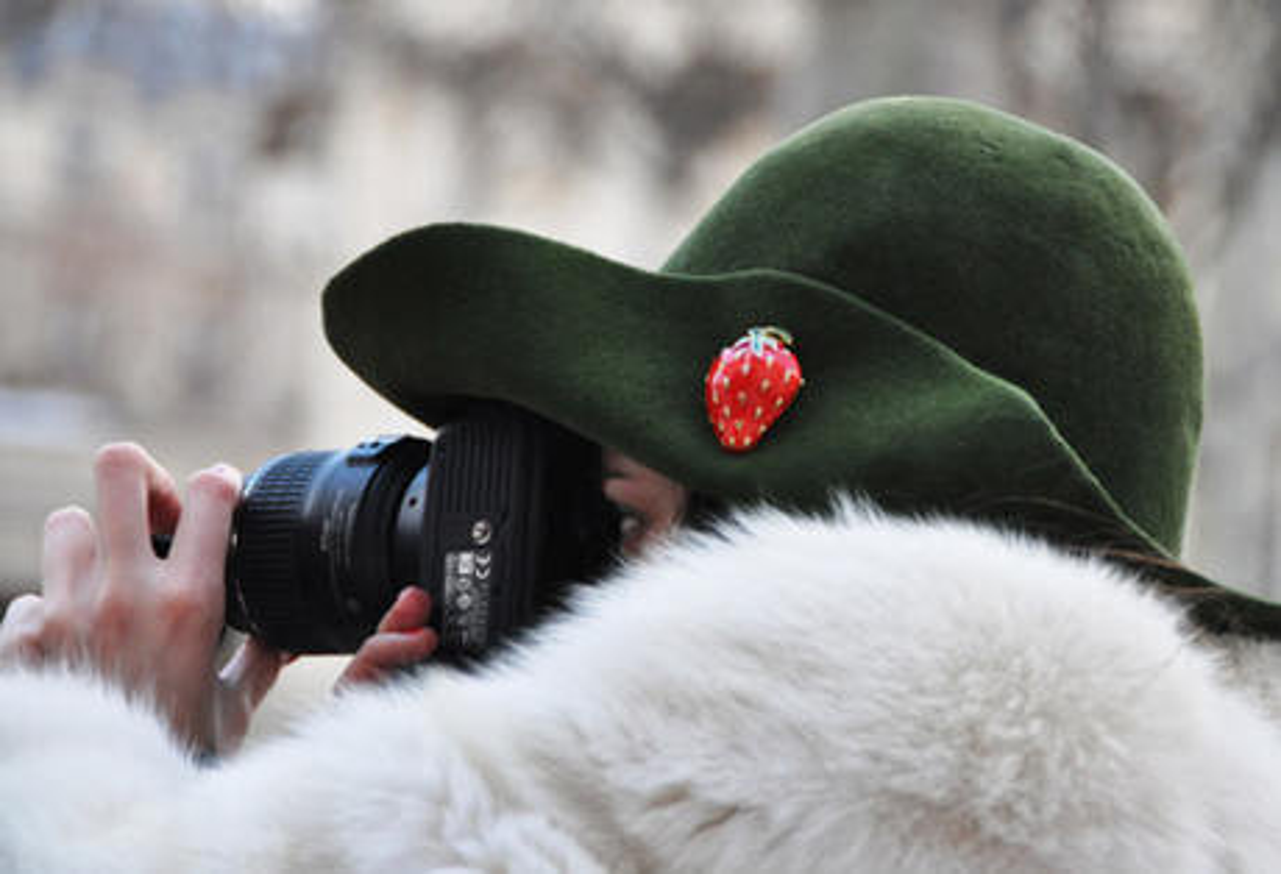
From the image, the width of the camera lens at (327, 544) is estimated at 8.1cm.
For the camera lens at (327, 544) versus the hat crown at (992, 271), the deeper object is the camera lens.
Comparing the red strawberry pin at (750, 388) and the black camera at (419, 535), the more distant object is the black camera.
Taking its longest dimension, the lens focus ring at (277, 552) measures about 8.2cm.
